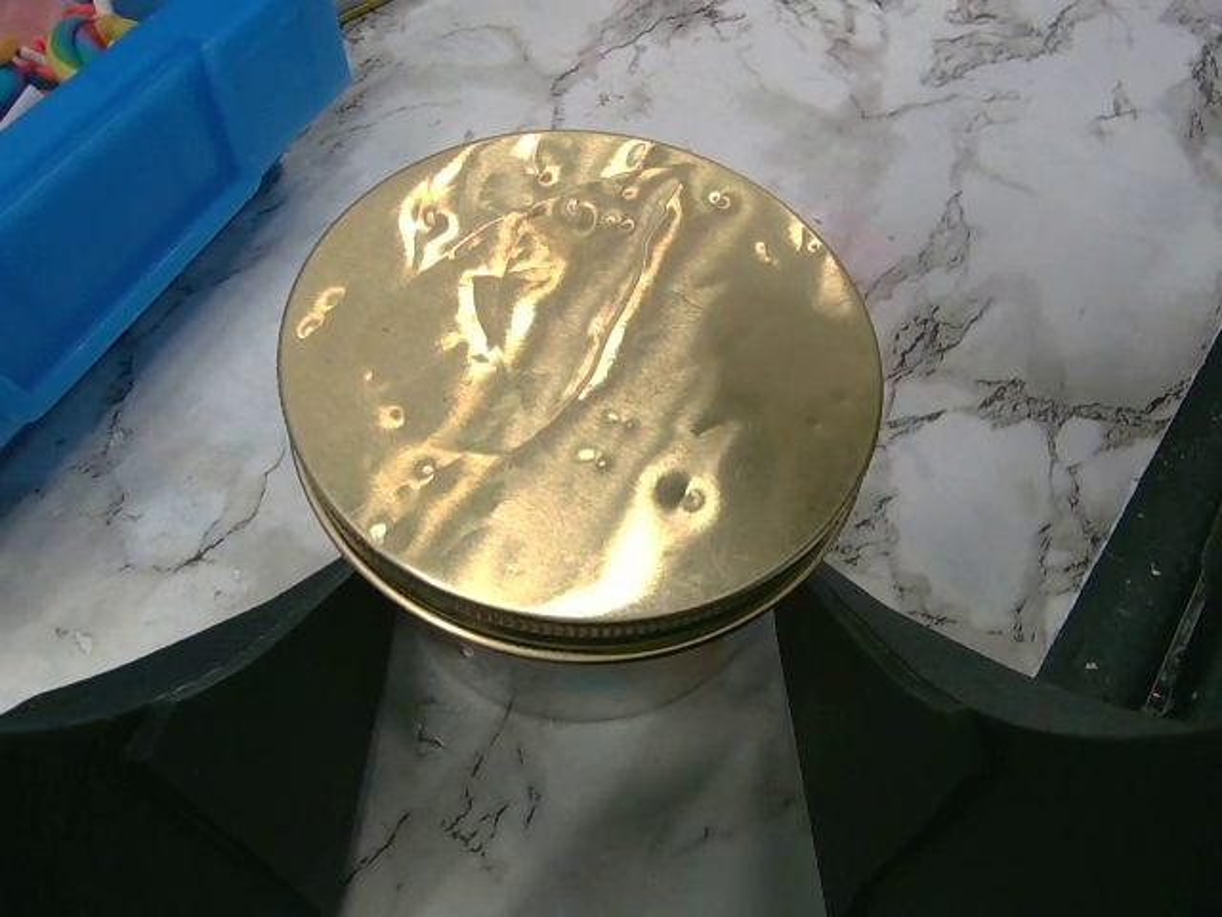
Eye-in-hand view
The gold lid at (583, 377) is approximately 3.1 inches in width.
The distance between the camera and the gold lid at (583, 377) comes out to 3.9 inches.
